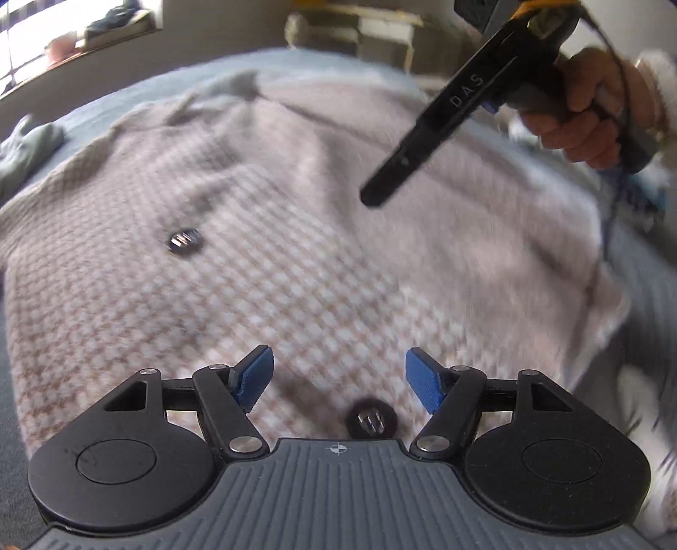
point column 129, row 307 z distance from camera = 7.0 inches
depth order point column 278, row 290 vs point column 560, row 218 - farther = point column 560, row 218
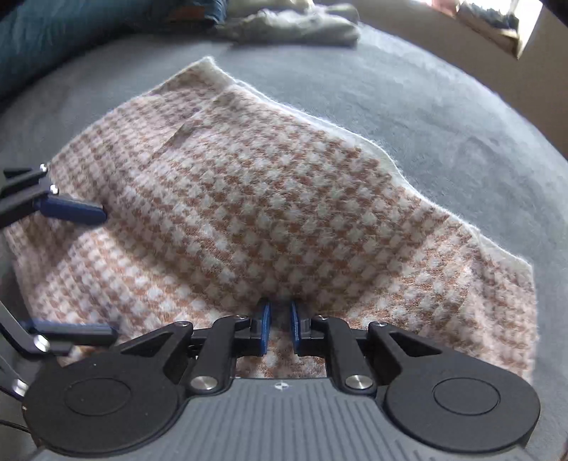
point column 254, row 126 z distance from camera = 6.5 inches
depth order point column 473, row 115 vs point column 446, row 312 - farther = point column 473, row 115
